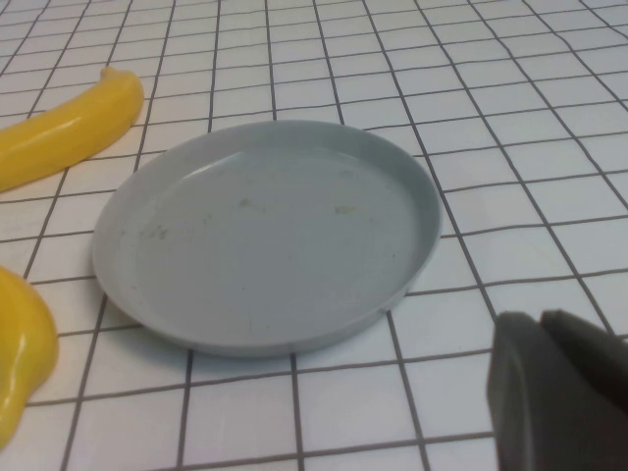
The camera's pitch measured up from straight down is 48 degrees.
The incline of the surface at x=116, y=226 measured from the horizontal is 55 degrees.
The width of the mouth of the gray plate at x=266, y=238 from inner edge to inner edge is 177 mm.
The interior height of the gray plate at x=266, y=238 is 15 mm.
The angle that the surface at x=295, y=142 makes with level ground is 52 degrees.
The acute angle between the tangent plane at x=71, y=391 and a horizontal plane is 0 degrees.
